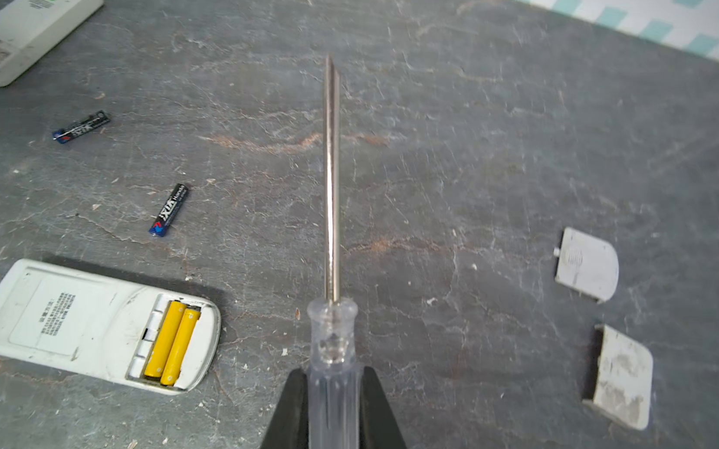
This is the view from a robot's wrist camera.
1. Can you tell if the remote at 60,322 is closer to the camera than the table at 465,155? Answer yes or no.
Yes
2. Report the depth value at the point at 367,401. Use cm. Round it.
7
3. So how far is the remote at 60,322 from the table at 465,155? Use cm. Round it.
34
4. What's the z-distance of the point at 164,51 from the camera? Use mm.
287
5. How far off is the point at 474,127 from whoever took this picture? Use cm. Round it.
30
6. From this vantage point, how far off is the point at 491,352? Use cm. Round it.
22
